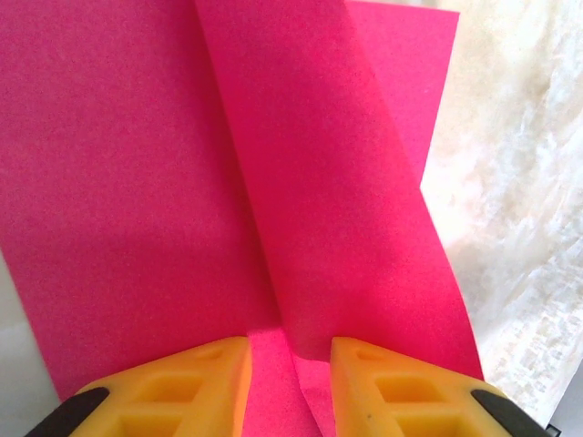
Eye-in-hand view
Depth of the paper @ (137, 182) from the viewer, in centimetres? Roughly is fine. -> The paper @ (137, 182) lies at roughly 6 cm from the camera.
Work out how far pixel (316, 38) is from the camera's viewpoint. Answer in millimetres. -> The camera is separated from pixel (316, 38) by 68 mm.
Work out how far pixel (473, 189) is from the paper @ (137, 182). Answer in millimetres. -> The estimated distance from the paper @ (137, 182) to pixel (473, 189) is 116 mm.
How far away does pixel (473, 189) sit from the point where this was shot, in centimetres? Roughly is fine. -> The distance between the lens and pixel (473, 189) is 13 cm.
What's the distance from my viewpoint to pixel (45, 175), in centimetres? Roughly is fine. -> In this image, the depth of pixel (45, 175) is roughly 6 cm.
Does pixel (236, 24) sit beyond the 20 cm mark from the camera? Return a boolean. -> false
